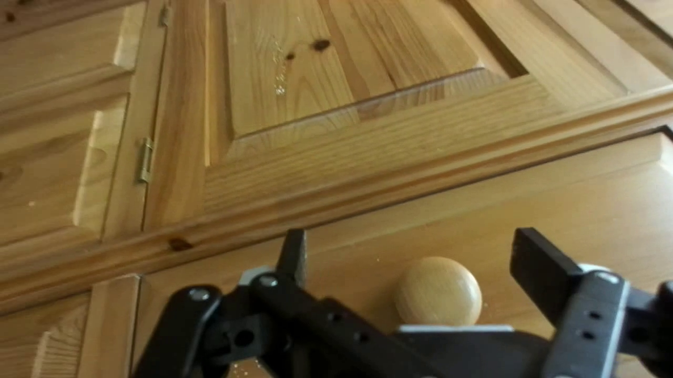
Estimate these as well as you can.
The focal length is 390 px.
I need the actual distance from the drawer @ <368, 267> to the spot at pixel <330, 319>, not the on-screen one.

approx. 16.0cm

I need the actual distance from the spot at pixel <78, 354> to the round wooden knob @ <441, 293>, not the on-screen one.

approx. 23.0cm

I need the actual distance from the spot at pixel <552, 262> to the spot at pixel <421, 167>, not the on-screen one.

approx. 15.6cm

